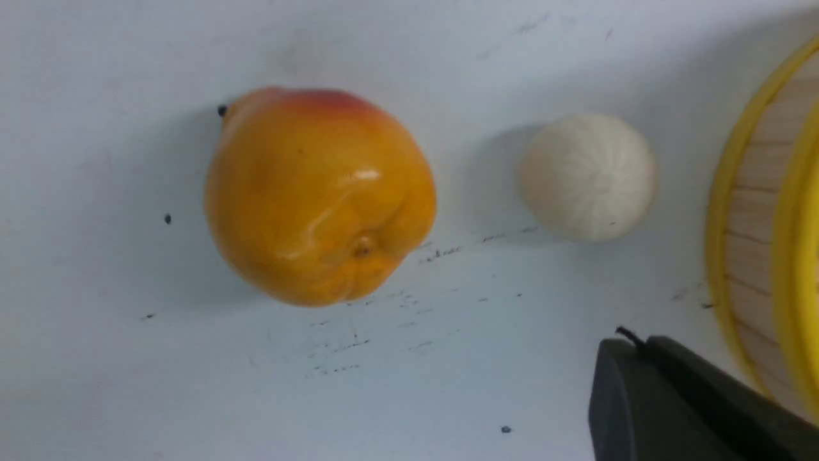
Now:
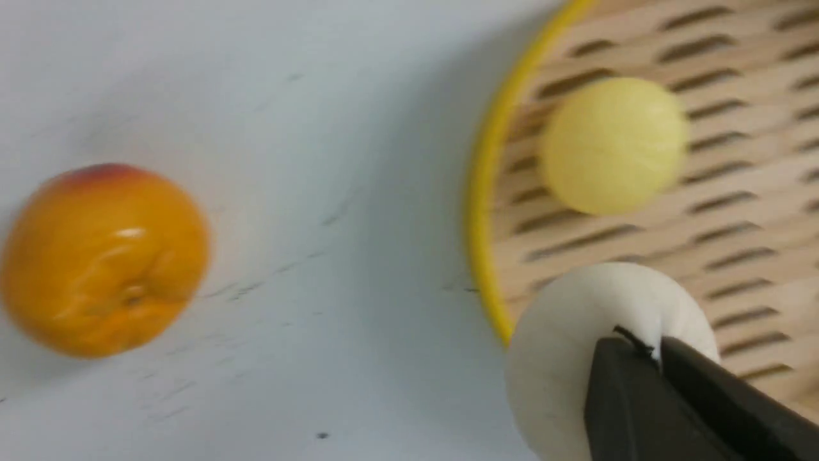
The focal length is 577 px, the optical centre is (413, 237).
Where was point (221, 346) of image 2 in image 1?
[406, 310]
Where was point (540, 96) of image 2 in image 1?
out of view
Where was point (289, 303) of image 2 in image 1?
[489, 277]
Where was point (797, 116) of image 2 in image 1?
out of view
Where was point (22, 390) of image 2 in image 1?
[184, 316]
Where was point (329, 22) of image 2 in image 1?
out of view
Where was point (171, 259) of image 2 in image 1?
[408, 213]
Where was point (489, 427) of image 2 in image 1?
hidden
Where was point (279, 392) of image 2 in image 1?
[459, 370]
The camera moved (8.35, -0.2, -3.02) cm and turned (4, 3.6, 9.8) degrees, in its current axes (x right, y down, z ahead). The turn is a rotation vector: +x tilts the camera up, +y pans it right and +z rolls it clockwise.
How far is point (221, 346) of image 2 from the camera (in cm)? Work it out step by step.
In image 1: (406, 310)
Lens distortion: small
With the camera's turn undone = (406, 310) rotated by (-4, -3.6, -9.8) degrees = (386, 355)
Parallax in x = 386 - 221 = 165 px
Pixels from centre = 386 - 413 = -27 px
Depth = (focal length * move right - pixels from centre * move ahead) / parallax = (577 * 8.35 - (-27) * (-3.02)) / 165 = (4817.95 - 81.54) / 165 = 4736.41 / 165 = 28.7 cm
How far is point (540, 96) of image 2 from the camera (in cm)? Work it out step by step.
In image 1: out of view, so can't triangulate
Depth by eye ≈ 24.5 cm
